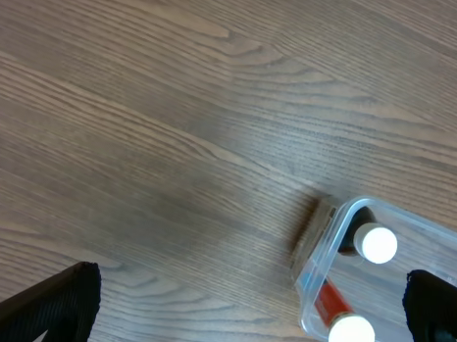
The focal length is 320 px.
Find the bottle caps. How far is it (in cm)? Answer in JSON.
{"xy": [377, 245], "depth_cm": 25.6}
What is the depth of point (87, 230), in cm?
34.6
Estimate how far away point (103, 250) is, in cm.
34.8
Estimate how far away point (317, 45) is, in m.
0.360
